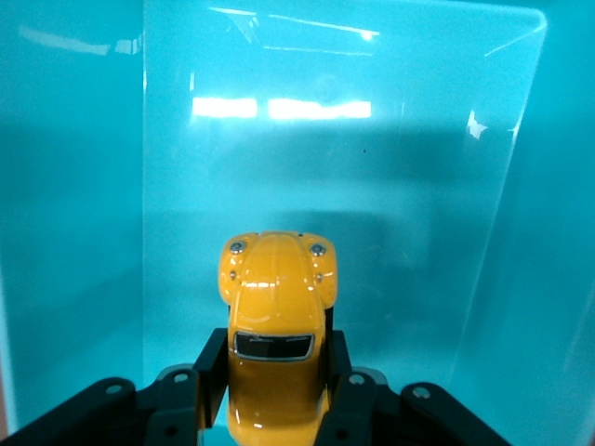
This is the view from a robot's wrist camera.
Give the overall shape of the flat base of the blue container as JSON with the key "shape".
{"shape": "roughly rectangular"}

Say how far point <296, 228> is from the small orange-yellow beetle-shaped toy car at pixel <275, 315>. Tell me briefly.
About 9.9cm apart.

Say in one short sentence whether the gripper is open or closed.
The gripper is closed around an object.

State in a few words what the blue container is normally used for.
Holding or storing things

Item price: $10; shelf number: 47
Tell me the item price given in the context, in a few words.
The price is $10

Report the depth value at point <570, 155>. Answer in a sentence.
The camera is 16.9cm from point <570, 155>.

